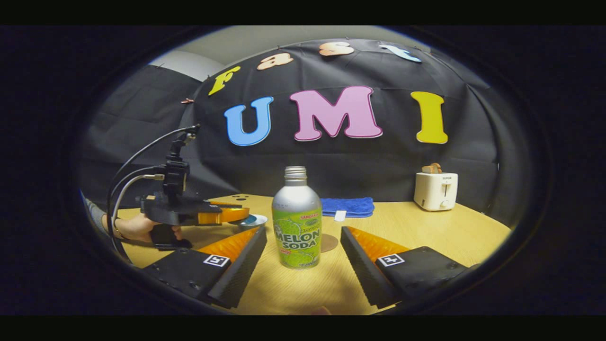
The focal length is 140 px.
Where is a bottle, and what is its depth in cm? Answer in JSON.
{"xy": [295, 204], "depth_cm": 16.8}
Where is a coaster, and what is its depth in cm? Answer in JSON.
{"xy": [329, 243], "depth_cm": 26.8}
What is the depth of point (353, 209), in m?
0.442
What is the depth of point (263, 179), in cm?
68.3
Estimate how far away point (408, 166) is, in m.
0.480
